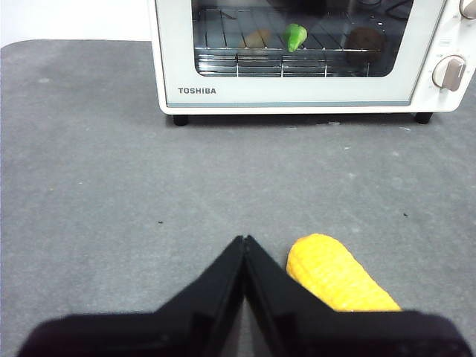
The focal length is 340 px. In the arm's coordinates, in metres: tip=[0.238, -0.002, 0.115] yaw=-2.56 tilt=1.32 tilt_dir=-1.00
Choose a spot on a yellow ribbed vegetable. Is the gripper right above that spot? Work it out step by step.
Yellow ribbed vegetable: pixel (321, 264)
Going straight down, the gripper lands: below the image
Error right in the image ≈ 0.049 m
Error up in the image ≈ 0.055 m
Image right, in the arm's axes = (cos(yaw), sin(yaw)) = (cos(-2.56), sin(-2.56)) = (-0.836, -0.549)
Image up, in the arm's axes = (-sin(yaw), cos(yaw)) = (0.549, -0.836)
Move = error right × image right + error up × image up = 0.049 × (-0.836, -0.549) + 0.055 × (0.549, -0.836) = (-0.011, -0.073) m
New position = tip + move = (0.238, -0.002) + (-0.011, -0.073) = (0.227, -0.075) m
Distance to move = √((-0.011)² + (-0.073)²) = 0.074 m
Lined up (within 0.02 m)? 0.074 ≥ 0.02, so no
